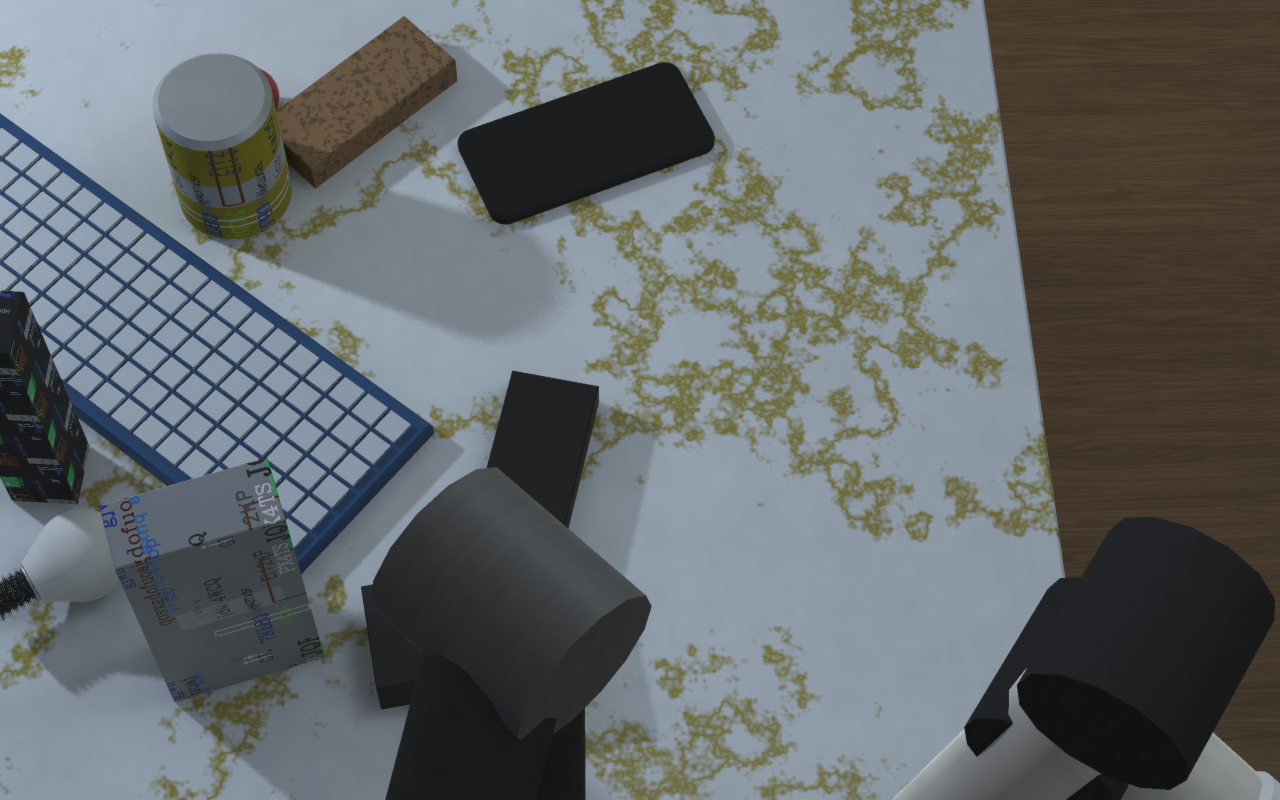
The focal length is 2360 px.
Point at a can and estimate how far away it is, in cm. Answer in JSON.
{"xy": [223, 145], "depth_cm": 145.0}
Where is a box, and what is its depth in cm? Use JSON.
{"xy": [213, 579], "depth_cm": 127.0}
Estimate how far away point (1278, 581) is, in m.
2.119
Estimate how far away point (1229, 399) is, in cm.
220.8
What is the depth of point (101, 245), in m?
1.521
